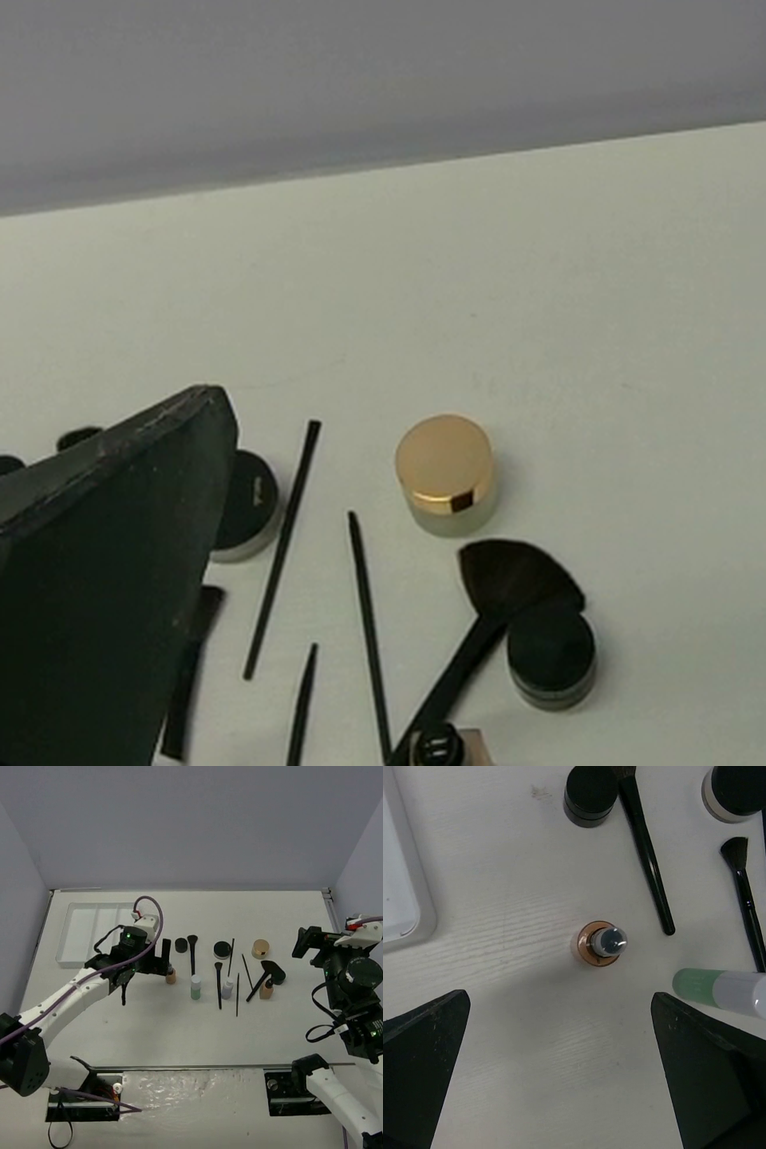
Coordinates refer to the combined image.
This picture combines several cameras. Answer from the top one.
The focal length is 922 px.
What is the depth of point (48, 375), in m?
0.64
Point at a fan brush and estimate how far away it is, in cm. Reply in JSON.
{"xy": [508, 583], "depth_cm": 50.7}
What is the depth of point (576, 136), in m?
0.78
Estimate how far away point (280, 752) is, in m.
0.46
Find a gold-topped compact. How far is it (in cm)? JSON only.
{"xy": [446, 469], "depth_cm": 51.2}
